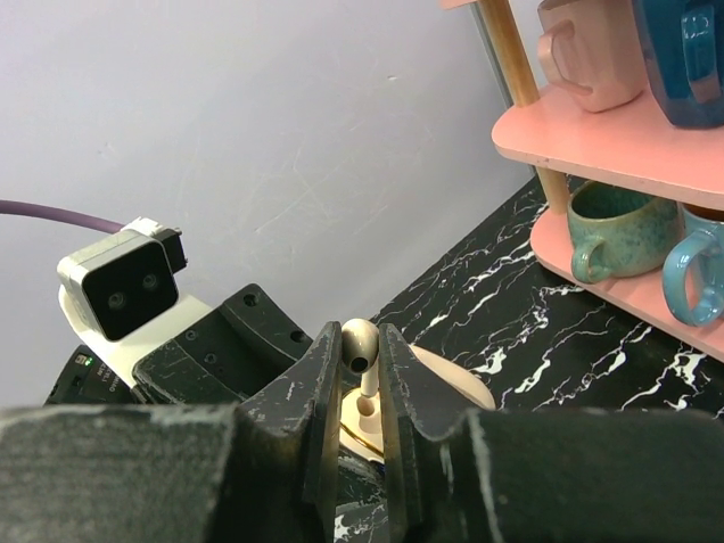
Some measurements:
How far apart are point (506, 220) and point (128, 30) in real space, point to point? ~58.7 centimetres
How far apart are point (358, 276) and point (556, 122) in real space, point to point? ~37.8 centimetres
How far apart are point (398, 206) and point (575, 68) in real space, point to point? ~36.8 centimetres
